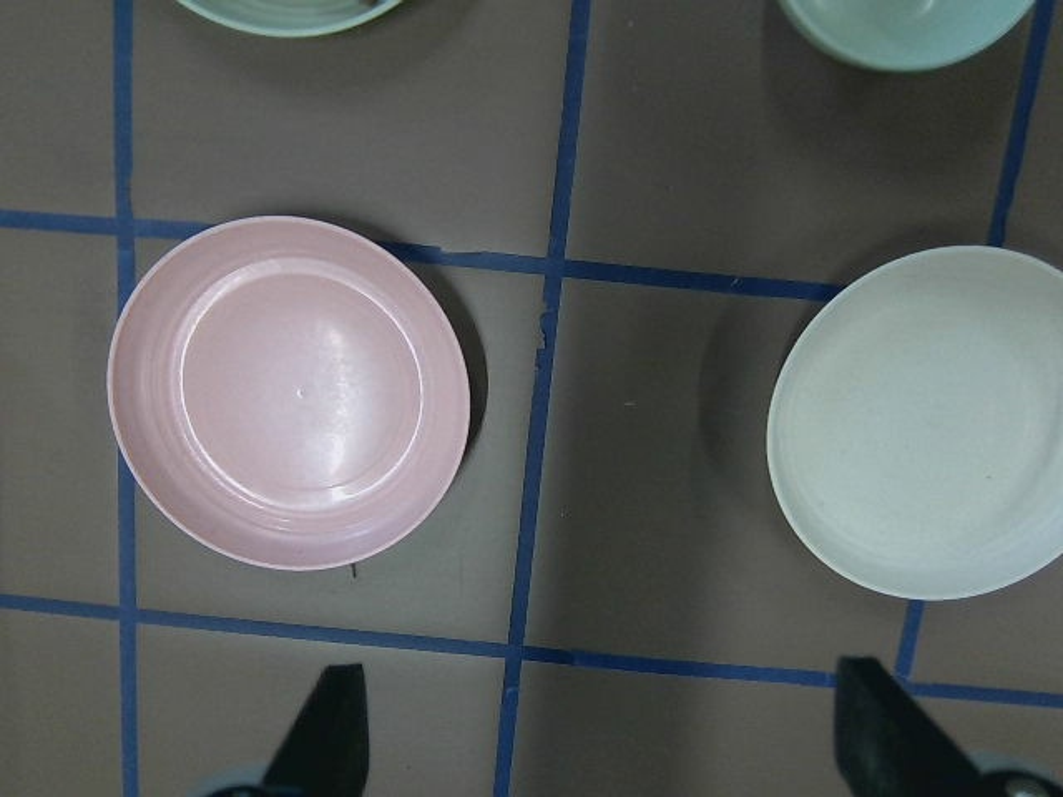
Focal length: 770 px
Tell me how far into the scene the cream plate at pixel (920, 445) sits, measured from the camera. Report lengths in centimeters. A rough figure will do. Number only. 45
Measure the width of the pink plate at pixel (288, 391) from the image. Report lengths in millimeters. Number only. 200
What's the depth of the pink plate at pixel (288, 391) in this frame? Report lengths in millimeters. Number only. 453
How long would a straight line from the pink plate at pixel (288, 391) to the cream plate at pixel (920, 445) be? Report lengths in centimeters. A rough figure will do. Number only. 37
